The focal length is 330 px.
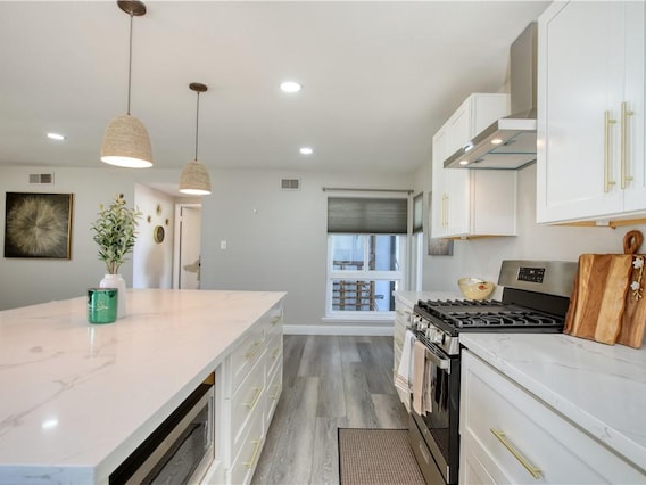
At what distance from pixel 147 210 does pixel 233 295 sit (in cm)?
399

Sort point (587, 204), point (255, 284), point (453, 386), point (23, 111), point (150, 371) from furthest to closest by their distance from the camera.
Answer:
1. point (255, 284)
2. point (23, 111)
3. point (453, 386)
4. point (587, 204)
5. point (150, 371)

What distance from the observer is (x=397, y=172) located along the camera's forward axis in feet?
16.1

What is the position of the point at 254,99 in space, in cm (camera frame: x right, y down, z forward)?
(-54, -114, 263)

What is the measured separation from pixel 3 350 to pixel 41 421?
2.19 ft

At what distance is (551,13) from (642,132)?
0.77 meters

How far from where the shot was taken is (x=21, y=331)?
134 centimetres

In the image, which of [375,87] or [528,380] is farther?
[375,87]

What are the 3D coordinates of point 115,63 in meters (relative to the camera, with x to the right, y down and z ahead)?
(-1.34, -1.16, 2.17)

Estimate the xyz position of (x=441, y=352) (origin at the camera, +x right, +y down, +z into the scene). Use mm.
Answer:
(556, 512, 1516)

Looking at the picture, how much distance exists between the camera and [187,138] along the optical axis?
364 centimetres

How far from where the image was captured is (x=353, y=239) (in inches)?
205

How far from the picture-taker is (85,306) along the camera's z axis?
6.34ft

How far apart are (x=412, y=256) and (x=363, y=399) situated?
8.62ft

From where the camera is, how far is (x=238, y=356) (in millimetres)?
1388

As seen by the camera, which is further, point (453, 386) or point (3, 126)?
point (3, 126)

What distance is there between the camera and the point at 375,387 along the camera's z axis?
119 inches

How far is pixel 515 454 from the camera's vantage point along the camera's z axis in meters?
0.96

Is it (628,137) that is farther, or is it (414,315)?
(414,315)

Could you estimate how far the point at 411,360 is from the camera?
1.92 metres

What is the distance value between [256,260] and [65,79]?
3.13 metres

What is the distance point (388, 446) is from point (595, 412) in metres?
1.70

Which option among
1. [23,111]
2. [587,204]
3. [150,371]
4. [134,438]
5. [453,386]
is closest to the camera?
[134,438]
